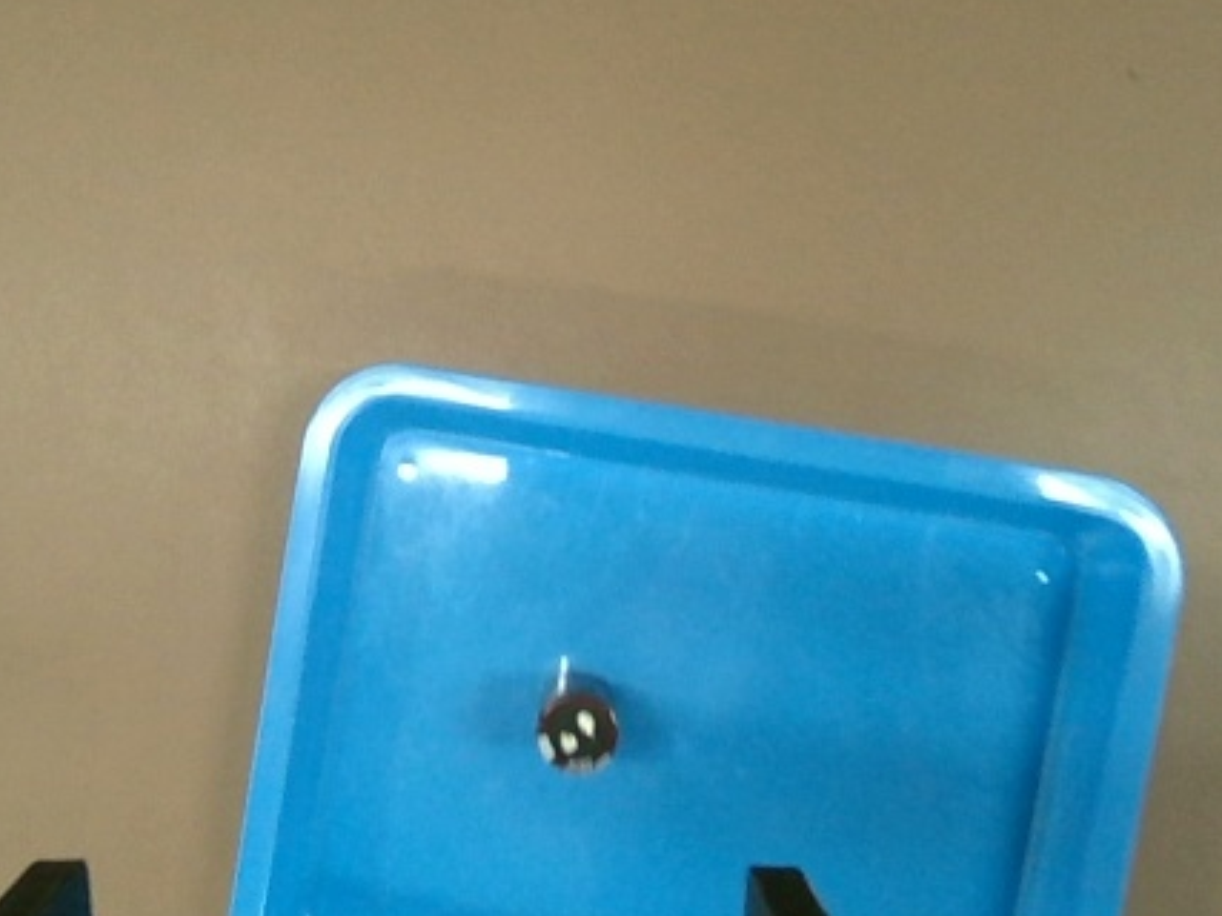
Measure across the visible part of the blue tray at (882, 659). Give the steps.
Actual size ≈ 33.2 cm
Edge pixels: (267, 688), (1134, 831)
Size in the image = √((1134 − 267)² + (831 − 688)²) = 879 px
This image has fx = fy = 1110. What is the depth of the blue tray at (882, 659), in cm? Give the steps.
Depth = focal length × actual size / size in the image = 1110 × 33.2 / 879 = 41.9 cm
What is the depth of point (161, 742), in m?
0.468
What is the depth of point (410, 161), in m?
0.452
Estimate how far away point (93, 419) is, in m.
0.466
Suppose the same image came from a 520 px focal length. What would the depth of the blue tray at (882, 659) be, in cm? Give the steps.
Depth = focal length × actual size / size in the image = 520 × 33.2 / 879 = 19.6 cm
